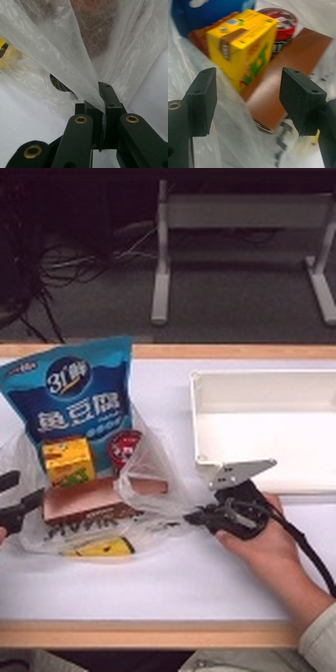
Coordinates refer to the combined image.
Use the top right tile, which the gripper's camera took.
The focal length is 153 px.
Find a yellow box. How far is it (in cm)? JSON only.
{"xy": [246, 43], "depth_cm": 12.8}
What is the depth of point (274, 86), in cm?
16.7
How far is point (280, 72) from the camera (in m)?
0.180
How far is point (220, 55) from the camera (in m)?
0.145
